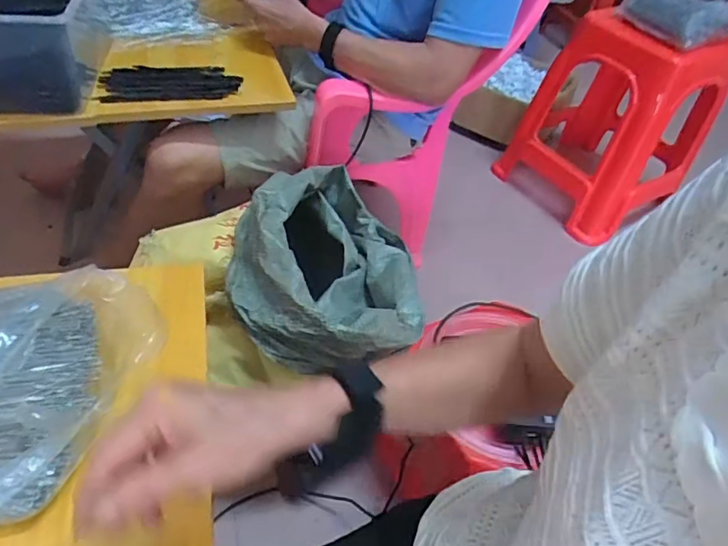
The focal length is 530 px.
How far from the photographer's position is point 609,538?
0.23m

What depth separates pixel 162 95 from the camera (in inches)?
29.38

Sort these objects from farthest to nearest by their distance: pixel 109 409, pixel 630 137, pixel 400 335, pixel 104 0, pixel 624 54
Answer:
pixel 630 137
pixel 624 54
pixel 104 0
pixel 400 335
pixel 109 409

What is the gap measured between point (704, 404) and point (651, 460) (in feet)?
0.11

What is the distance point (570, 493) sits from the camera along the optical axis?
26.1cm

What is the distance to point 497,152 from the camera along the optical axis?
155.2 cm

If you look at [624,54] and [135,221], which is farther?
[624,54]

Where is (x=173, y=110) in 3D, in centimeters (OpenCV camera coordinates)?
(-26.8, -22.9, 72.4)

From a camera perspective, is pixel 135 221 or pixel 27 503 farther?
pixel 135 221

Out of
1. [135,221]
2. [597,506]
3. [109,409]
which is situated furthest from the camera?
[135,221]

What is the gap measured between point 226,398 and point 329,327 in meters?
0.28

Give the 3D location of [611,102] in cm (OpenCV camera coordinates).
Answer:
(74.9, -52.1, 167.0)

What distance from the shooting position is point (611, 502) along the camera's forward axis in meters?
0.23

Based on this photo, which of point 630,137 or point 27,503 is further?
point 630,137

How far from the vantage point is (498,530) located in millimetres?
392

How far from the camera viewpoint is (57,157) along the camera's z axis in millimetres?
1187

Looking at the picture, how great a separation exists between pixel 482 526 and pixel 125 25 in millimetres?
893

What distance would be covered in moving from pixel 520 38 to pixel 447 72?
18.4cm

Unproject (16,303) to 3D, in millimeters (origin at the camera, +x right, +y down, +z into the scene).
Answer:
(-314, 27, 453)

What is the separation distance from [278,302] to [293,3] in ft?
1.62

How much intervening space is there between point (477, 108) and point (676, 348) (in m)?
1.45

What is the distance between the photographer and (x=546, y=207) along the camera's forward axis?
1543mm

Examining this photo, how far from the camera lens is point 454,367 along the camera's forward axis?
14.43 inches
